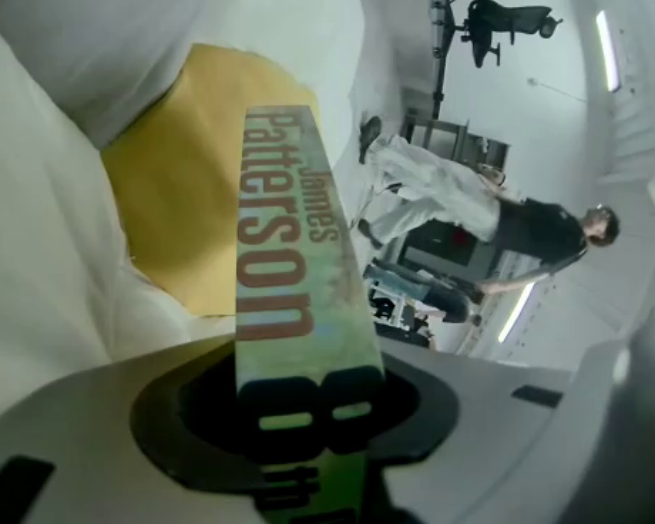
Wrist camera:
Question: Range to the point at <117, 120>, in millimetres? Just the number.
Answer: 94

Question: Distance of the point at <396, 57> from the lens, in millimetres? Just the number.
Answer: 1252

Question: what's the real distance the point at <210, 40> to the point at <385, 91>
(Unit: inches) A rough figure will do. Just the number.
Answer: 65

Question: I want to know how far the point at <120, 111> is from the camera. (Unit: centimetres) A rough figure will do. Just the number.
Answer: 9

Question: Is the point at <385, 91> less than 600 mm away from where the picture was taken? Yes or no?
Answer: No

